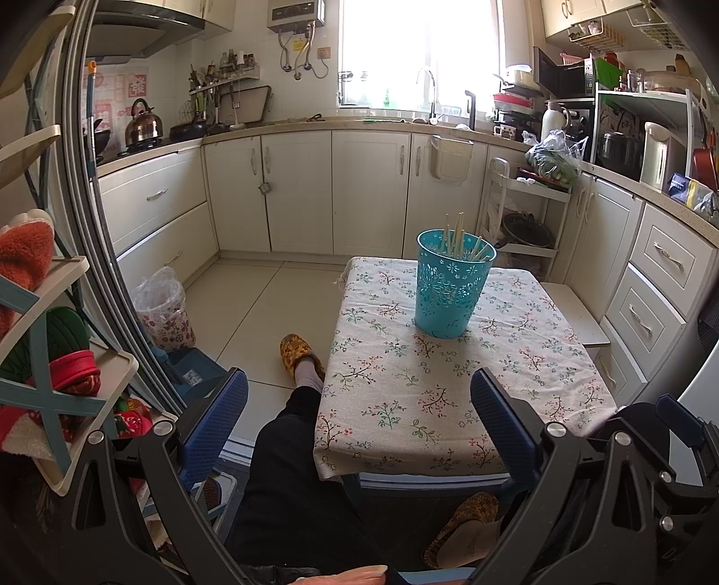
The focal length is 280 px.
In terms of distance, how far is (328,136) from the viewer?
1.149 meters

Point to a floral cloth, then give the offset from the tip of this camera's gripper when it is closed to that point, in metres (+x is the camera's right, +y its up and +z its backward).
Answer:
(396, 396), offset (0.054, -0.110, -0.236)

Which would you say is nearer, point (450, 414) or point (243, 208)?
point (450, 414)

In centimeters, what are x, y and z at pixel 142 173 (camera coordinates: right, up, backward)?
(-92.7, 51.2, -84.2)

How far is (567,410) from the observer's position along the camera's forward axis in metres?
0.308

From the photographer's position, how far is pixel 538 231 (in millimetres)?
1097

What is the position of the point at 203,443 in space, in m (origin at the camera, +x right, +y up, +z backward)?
(-0.051, -0.049, -0.071)

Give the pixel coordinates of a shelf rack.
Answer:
[40,360]

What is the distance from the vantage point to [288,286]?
4.496 feet

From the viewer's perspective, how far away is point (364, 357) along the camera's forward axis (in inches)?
16.83

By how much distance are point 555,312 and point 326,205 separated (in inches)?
44.75

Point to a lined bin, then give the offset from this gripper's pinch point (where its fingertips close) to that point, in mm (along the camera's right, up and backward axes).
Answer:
(163, 310), offset (-692, -29, -682)

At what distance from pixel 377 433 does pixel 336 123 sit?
125.1 centimetres

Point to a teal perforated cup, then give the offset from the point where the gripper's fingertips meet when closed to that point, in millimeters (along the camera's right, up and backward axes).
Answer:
(451, 289), offset (143, 40, -275)

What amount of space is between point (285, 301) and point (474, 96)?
1.587 meters

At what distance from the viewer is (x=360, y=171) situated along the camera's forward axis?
4.036 feet

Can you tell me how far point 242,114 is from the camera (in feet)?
4.663

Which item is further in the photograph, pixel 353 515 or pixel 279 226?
pixel 279 226

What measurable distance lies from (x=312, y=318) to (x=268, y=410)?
18.63 inches

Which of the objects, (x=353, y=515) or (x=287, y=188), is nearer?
(x=353, y=515)

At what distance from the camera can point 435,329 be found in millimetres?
464
